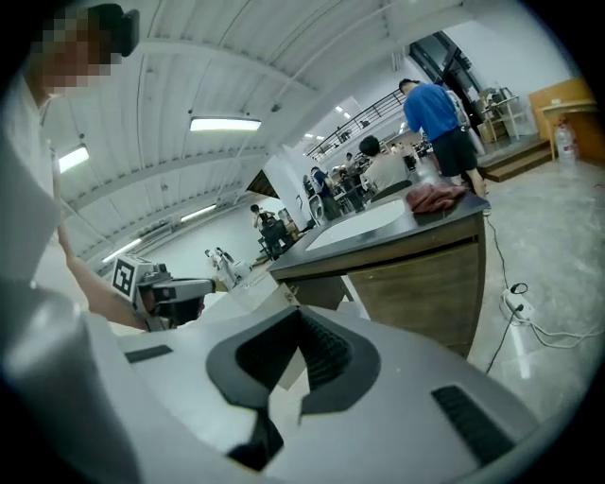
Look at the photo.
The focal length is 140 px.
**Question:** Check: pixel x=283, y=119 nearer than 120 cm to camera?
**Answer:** No.

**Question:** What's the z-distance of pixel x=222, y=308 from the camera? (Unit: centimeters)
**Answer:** 147.2 cm.

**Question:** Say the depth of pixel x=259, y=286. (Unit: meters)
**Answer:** 3.074 m.

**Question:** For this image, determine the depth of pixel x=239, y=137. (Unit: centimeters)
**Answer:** 251.7 cm.

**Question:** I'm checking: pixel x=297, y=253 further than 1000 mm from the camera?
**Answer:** No.

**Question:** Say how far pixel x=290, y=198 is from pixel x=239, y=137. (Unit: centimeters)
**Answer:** 215.6 cm.

